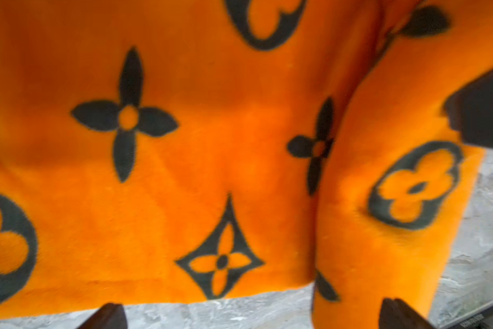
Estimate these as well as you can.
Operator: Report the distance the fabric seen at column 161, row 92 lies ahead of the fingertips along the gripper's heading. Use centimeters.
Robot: about 7.6 centimeters
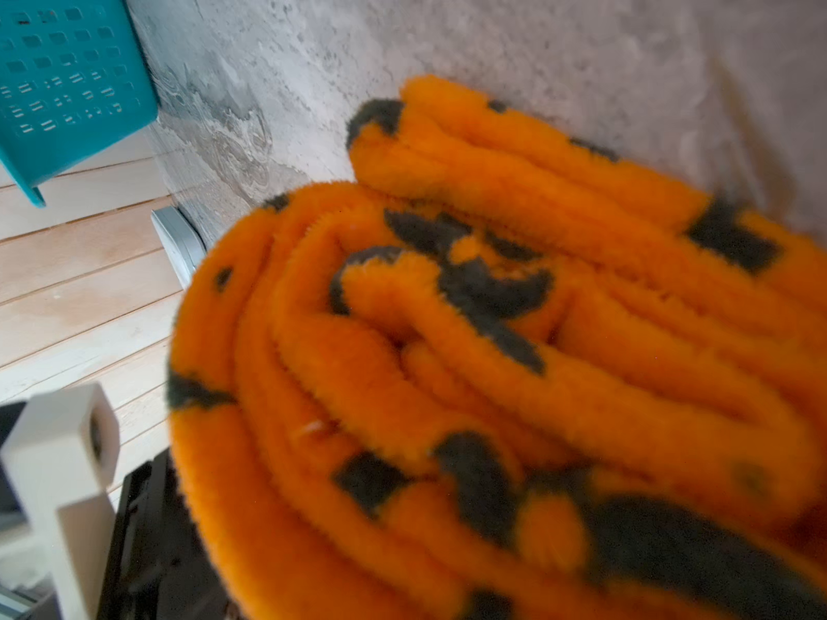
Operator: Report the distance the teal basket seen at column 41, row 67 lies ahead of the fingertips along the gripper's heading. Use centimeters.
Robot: about 17.8 centimeters
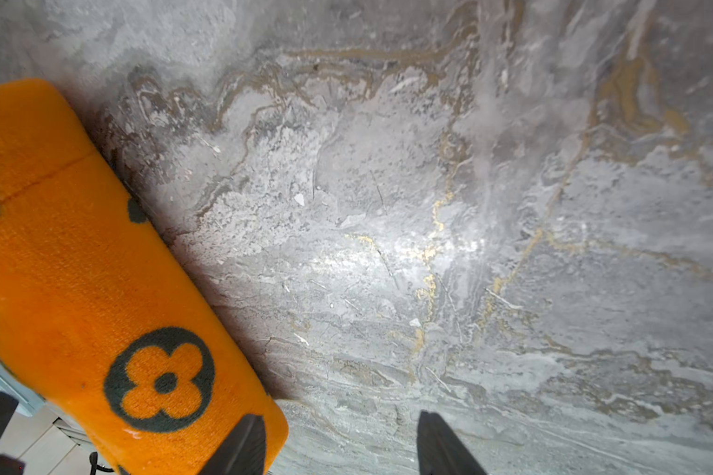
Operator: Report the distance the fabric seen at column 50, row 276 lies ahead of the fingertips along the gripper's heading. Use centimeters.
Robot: about 6.5 centimeters
